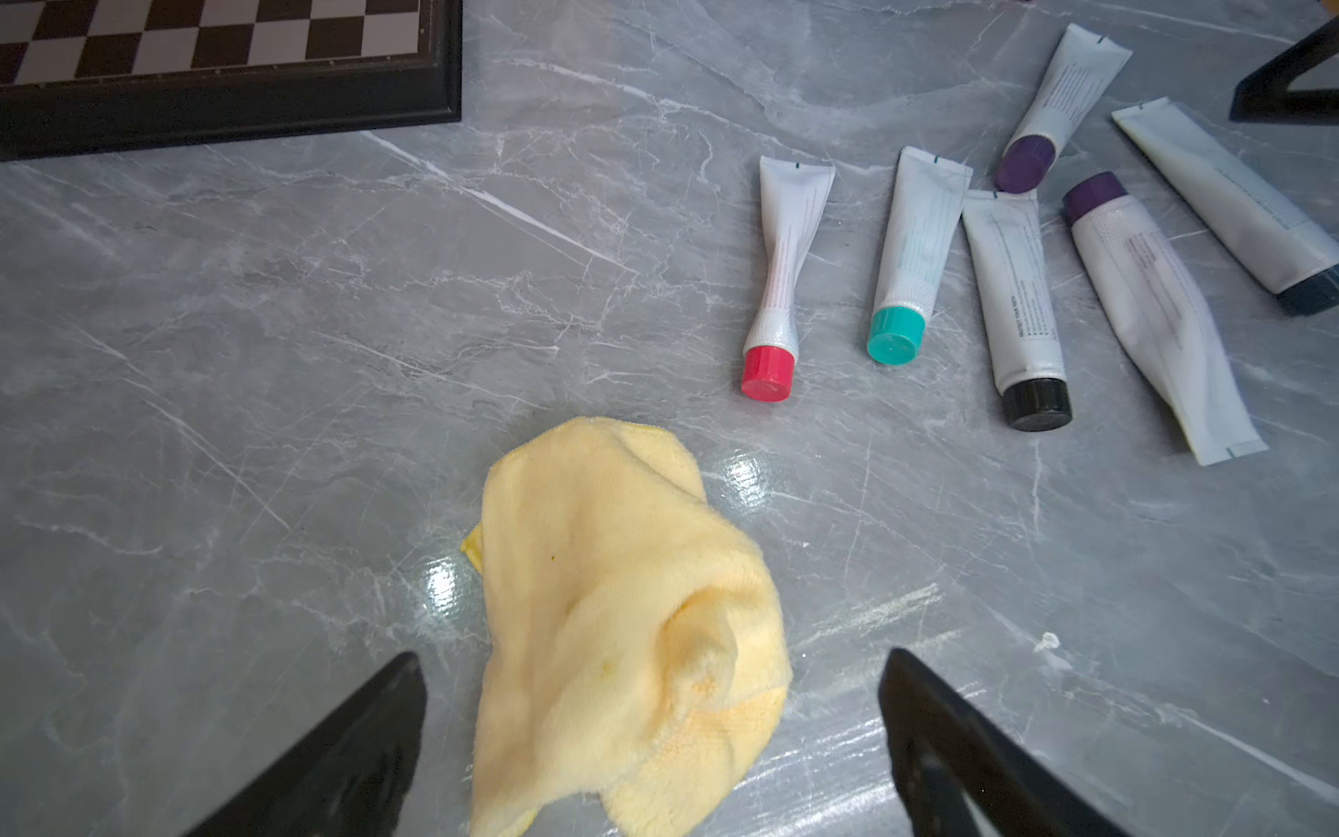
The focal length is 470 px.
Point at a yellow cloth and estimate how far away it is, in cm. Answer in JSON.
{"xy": [639, 667], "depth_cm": 18.7}
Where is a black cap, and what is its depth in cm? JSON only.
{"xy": [1039, 408], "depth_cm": 25.5}
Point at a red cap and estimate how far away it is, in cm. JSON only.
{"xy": [769, 364], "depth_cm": 24.9}
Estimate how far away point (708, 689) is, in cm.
18.6
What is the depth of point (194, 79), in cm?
30.2
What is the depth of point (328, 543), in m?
0.249
